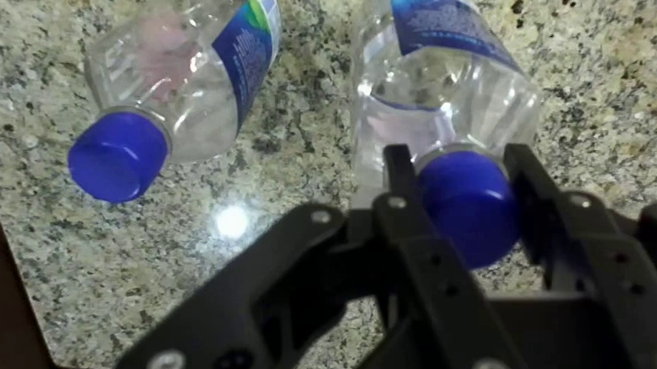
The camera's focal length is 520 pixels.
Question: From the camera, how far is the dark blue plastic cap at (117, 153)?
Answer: about 7.3 inches

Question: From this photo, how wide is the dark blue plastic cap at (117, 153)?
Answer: about 1.1 inches

